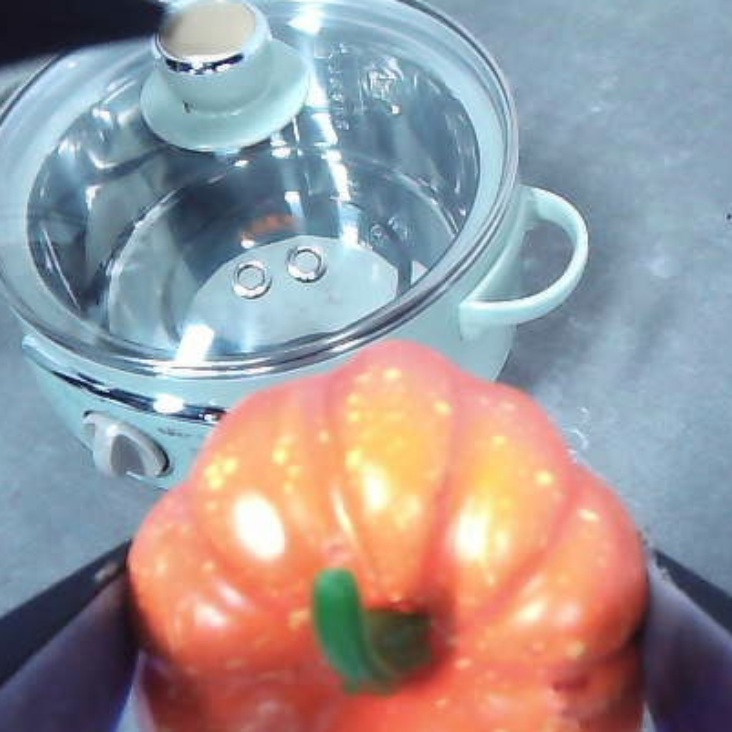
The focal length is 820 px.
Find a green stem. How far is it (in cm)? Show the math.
Position in the image: (367, 637)
Edges: (314, 631), (429, 631)
Size in the image = 429 - 314 = 115 px
Actual size ≈ 1.4 cm
Depth = focal length · actual size / size in the image = 820 · 1.4 / 115 = 10.0 cm
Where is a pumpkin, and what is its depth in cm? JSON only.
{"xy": [391, 570], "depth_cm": 9.6}
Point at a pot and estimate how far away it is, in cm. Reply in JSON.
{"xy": [519, 261], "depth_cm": 36.9}
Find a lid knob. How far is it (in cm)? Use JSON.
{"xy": [214, 52], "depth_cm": 31.4}
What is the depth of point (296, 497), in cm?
9.8
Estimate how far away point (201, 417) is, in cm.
32.3
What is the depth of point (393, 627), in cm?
9.6
